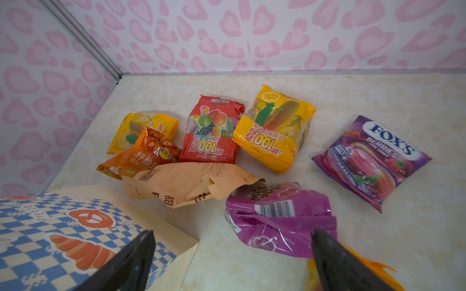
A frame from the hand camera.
If the tan paper packet seen at (x=183, y=184) were pushed toward the left edge of the photo, would it get horizontally farther from the purple packet seen at (x=274, y=215)?
yes
Suppose the large tan-orange snack packet seen at (x=154, y=150) was the goal and the gripper had been traveling to the right as the camera sees it. Has it overshot or stopped short?
overshot
If the frame were rotated by one half-turn, where would the large tan-orange snack packet seen at (x=154, y=150) sit relative to the yellow packet seen at (x=270, y=135), left or right?
right
Does the purple packet seen at (x=274, y=215) fail to be nearer the camera than the tan paper packet seen at (x=183, y=184)?
no
If detections are sorted by top-left-origin y in descending order, which comes first, the tan paper packet seen at (x=183, y=184) or the yellow packet seen at (x=270, y=135)?
the tan paper packet
Which of the purple packet seen at (x=274, y=215) or the large tan-orange snack packet seen at (x=154, y=150) leaves more empty space between itself and the bottom of the image?
the large tan-orange snack packet
